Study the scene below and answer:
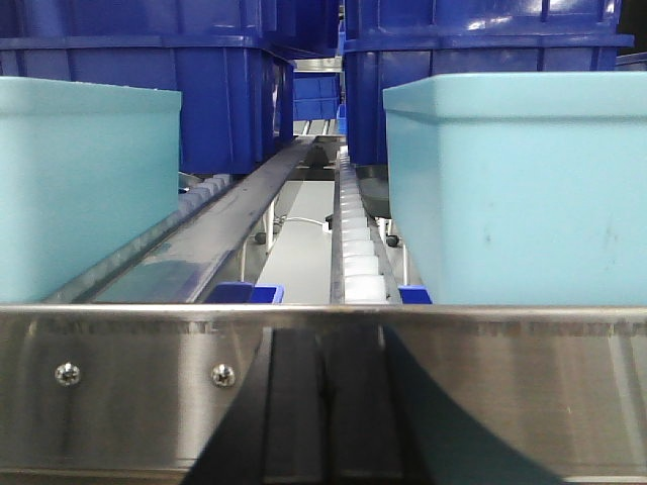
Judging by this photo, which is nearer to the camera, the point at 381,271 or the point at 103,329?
the point at 103,329

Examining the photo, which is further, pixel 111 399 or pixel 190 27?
pixel 190 27

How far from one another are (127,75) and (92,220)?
37.7 cm

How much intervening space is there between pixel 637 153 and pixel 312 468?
8.73 inches

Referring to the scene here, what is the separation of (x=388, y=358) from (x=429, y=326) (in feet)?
0.419

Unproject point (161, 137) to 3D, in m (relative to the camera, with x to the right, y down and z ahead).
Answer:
(-0.132, -0.072, 0.409)

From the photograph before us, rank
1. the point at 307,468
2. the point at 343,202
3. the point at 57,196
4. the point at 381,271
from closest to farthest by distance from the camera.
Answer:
the point at 307,468
the point at 57,196
the point at 381,271
the point at 343,202

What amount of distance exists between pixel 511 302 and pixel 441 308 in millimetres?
42

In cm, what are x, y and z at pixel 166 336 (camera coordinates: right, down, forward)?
(-6.8, 4.8, 21.7)

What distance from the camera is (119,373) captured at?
8.48 inches

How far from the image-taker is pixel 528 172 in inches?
9.05

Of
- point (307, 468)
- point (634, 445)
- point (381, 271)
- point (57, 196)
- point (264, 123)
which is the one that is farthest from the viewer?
point (264, 123)

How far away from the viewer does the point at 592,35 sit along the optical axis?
1.998 ft

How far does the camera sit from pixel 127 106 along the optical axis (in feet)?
1.149

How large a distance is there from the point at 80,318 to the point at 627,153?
0.832ft

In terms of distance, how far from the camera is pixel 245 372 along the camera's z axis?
21.9cm

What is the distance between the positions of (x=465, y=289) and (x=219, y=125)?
0.477 metres

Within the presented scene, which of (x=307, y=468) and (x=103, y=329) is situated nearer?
(x=307, y=468)

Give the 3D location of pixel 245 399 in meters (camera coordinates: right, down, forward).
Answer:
(-0.013, 0.030, 0.087)

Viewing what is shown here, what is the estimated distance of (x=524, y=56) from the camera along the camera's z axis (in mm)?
613

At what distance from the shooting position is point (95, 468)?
8.34 inches

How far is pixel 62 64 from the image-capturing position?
0.620 metres

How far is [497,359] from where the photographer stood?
0.214m
